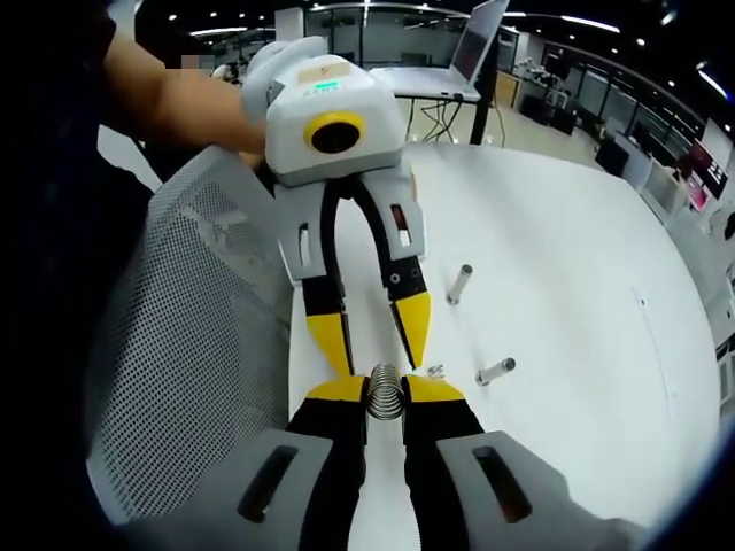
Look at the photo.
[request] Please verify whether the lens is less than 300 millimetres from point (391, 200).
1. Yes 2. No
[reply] 1
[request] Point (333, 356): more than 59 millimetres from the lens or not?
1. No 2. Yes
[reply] 2
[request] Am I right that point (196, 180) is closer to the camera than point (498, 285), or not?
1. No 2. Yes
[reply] 2
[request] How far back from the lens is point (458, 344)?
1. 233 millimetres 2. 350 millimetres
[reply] 1
